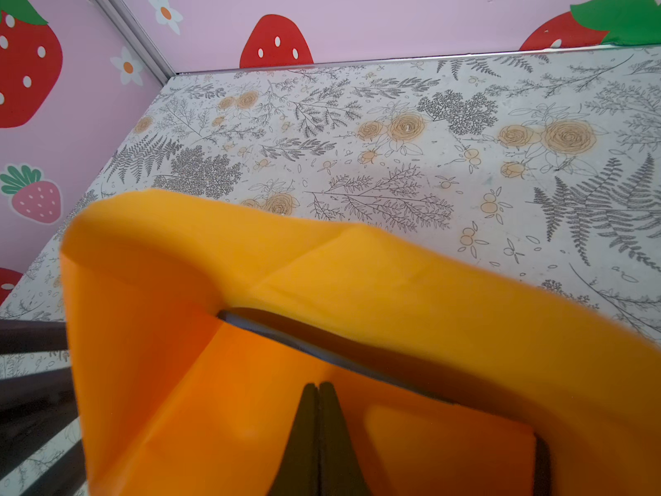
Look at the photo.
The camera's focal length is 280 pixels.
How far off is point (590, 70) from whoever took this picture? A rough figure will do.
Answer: 29 centimeters.
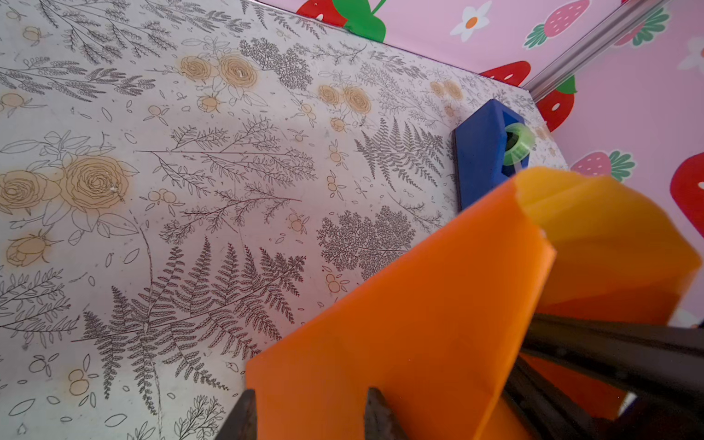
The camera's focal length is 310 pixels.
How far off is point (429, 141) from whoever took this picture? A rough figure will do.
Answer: 44 centimeters.
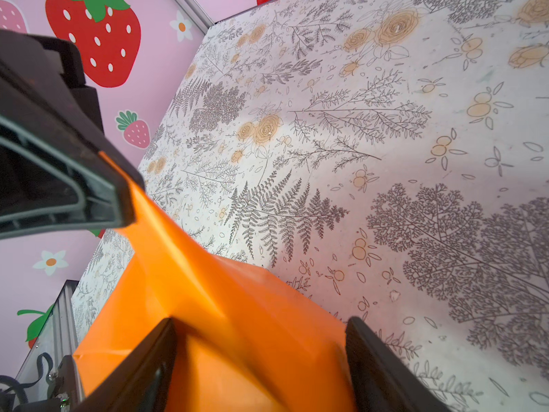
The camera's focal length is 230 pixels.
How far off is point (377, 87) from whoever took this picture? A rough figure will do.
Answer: 24 centimeters.
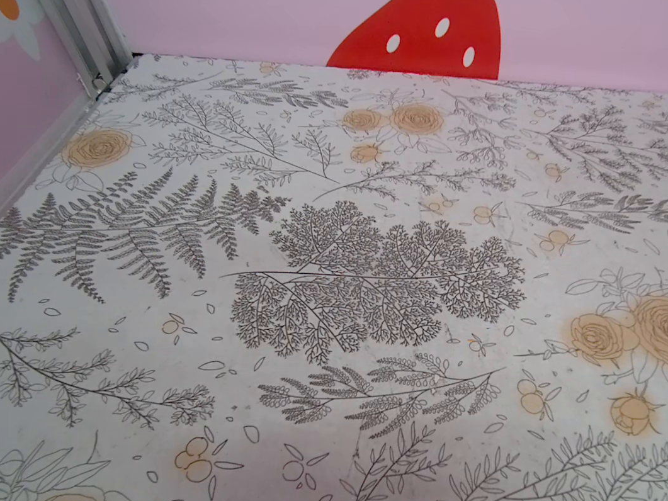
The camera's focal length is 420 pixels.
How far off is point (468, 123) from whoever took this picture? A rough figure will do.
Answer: 32 centimeters.
